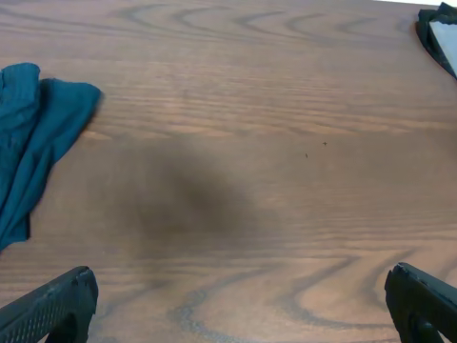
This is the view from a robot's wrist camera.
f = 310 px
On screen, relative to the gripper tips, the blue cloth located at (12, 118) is higher.
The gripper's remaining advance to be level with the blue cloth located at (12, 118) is 240 mm.
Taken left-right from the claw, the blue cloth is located 239 mm to the left.
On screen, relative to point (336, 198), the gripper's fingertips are lower.
